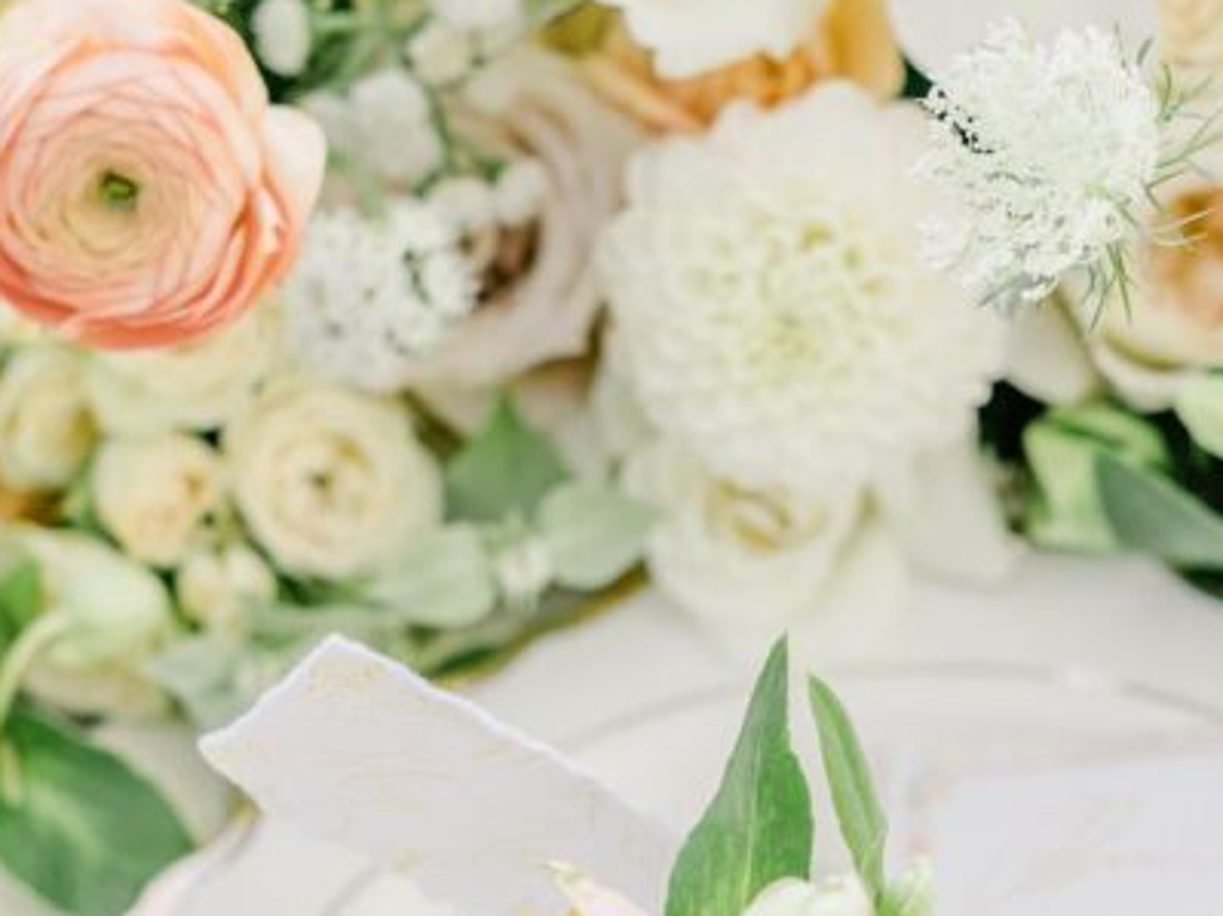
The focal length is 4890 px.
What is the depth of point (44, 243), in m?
0.831
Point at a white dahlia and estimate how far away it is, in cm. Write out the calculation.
Position in the image: (795, 298)
Edge pixels: (715, 124), (881, 491)
Apparent span = √((881 - 715)² + (491 - 124)²) = 403 px
Real span ≈ 7.3 cm
Distance = focal length × real span / apparent span = 4890 × 7.3 / 403 = 88.6 cm
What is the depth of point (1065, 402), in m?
0.928
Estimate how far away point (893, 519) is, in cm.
93.0
